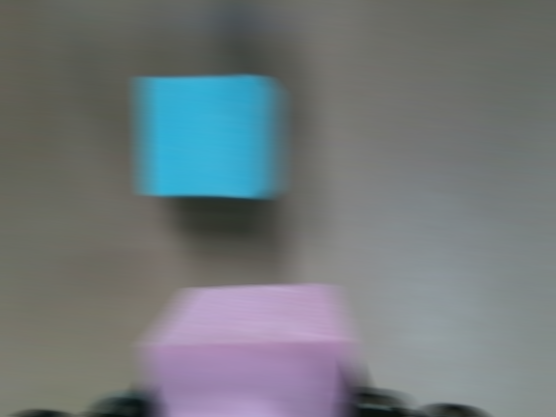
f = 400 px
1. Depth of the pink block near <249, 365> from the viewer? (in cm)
10.7
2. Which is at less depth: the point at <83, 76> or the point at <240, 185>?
point at <240, 185>
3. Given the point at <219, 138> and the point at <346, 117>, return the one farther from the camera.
point at <346, 117>
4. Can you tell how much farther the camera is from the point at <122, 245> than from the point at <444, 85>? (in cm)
3.7
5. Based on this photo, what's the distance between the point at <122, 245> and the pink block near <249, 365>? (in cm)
19.4
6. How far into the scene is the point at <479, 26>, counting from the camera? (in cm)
23.1
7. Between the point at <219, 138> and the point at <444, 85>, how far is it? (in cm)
13.9
